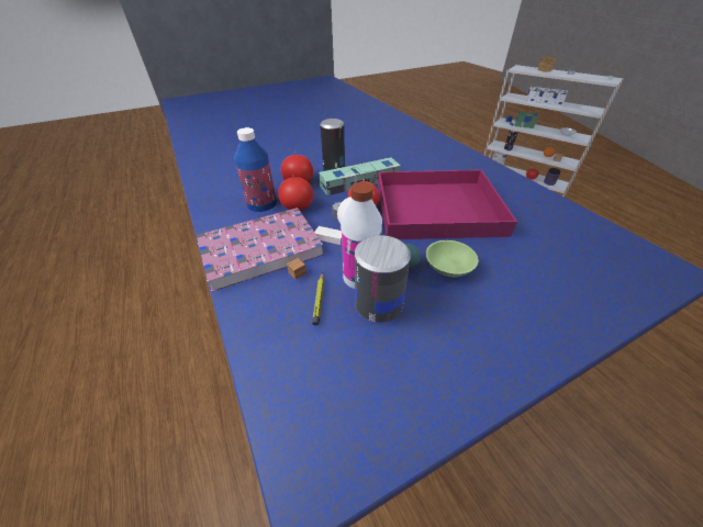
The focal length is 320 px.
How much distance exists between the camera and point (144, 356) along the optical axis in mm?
1441

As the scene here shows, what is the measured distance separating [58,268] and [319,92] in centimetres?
179.9

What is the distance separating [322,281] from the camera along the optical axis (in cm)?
52.9

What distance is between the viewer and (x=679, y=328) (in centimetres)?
151.4

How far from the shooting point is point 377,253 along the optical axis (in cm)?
42.6

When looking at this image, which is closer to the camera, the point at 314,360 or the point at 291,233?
the point at 314,360

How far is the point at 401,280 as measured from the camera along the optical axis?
1.401ft

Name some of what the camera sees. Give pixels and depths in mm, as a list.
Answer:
- bottle (254, 172): 637 mm
- book (256, 247): 572 mm
- tray (443, 205): 701 mm

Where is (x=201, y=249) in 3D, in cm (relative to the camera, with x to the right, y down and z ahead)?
(-26.3, -2.4, 56.9)

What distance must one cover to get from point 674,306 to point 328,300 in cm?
52.8

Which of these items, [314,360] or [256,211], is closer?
[314,360]

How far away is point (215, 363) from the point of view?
140.9cm

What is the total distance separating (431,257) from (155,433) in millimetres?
1251

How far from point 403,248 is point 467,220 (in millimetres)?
292

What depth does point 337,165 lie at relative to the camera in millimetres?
757

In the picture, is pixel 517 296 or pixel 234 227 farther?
pixel 234 227

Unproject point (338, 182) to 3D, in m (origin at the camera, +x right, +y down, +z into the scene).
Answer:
(-0.029, -0.182, 0.732)

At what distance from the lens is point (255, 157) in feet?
2.046
